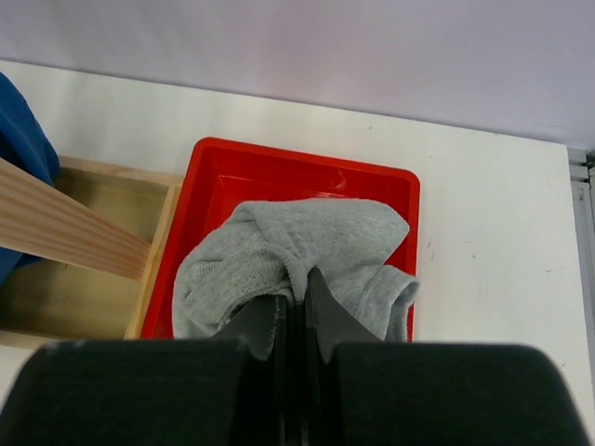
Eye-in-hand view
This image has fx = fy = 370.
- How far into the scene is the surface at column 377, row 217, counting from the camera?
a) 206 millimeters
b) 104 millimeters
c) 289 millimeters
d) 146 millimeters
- d
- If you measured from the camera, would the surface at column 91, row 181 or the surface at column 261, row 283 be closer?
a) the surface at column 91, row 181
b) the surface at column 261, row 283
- b
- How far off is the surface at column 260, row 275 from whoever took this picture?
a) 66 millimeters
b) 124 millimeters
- b
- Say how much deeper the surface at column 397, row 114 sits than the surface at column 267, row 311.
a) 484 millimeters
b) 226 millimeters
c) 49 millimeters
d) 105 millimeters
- a
